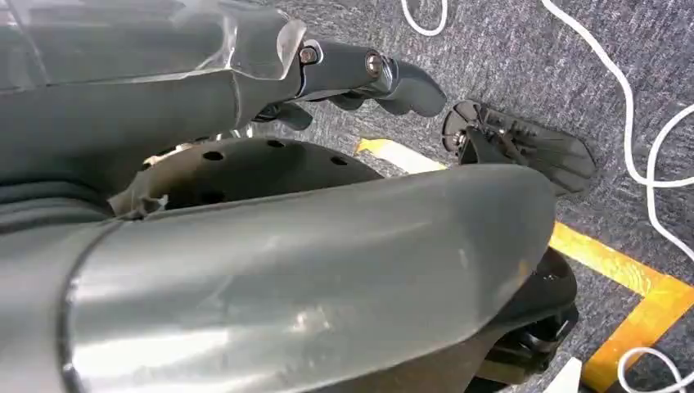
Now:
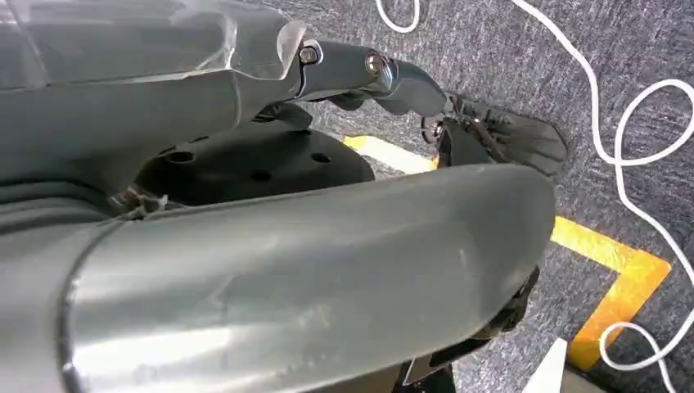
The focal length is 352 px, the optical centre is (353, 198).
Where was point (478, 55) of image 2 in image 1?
[506, 63]
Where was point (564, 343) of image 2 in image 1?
[578, 363]
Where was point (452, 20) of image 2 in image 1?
[480, 25]
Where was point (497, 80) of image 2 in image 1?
[525, 90]
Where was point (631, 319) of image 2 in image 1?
[652, 345]
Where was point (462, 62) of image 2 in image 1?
[489, 69]
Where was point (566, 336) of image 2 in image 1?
[581, 356]
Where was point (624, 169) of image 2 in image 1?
[655, 190]
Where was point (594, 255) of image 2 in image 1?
[617, 277]
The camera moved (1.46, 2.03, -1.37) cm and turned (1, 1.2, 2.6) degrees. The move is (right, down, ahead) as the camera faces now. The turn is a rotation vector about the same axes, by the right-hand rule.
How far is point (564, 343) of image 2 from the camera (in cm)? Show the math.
Match in image 1: (578, 363)
Lens distortion: small
Without the rotation = (578, 363) rotated by (-1, -1.2, -2.6) degrees = (577, 358)
Shift in y = 358 − 343 = 15 px
Pixels from centre = 358 − 198 = 160 px
Depth = (focal length × move down − pixels from centre × move ahead) / shift = (352 × 2.03 − 160 × (-1.37)) / 15 = (714.56 − (-219.2)) / 15 = 933.76 / 15 = 62.3 cm
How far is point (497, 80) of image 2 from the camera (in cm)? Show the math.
Match in image 1: (525, 90)
Lens distortion: small
Without the rotation = (525, 90) rotated by (-1, -1.2, -2.6) degrees = (510, 90)
Shift in x = 510 − 497 = 13 px
Pixels from centre = 510 − 353 = 157 px
Depth = (focal length × move right − pixels from centre × move ahead) / shift = (352 × 1.46 − 157 × (-1.37)) / 13 = (513.92 − (-215.09)) / 13 = 729.01 / 13 = 56.1 cm
